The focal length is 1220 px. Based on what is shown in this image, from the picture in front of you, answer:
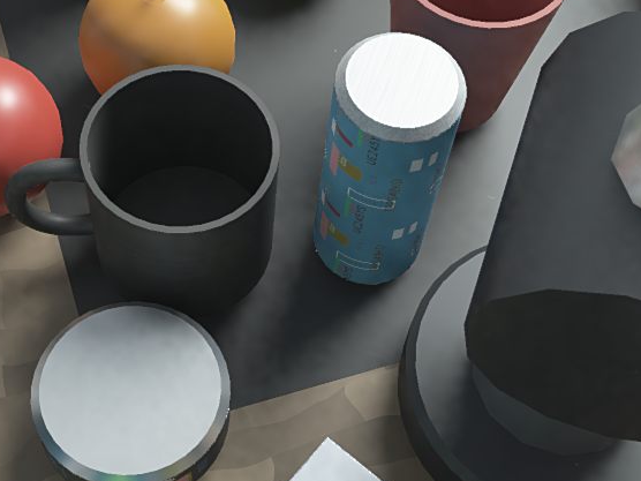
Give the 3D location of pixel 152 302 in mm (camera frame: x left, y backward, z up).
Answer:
(78, -565, -29)

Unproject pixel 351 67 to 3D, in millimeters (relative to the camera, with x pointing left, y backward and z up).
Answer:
(-12, -487, 69)

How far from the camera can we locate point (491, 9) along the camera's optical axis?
634 mm

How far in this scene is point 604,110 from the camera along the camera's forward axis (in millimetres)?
402

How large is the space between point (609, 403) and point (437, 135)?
125 mm

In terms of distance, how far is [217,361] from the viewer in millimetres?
530

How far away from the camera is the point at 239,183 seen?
608 millimetres

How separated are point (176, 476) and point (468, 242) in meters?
0.192

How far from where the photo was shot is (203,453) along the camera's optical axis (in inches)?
20.21

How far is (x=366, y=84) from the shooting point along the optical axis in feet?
1.585

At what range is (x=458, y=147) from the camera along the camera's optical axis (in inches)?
24.93

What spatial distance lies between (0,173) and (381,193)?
0.172m

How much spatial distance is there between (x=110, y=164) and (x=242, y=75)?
10.7 cm

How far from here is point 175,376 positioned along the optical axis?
525mm
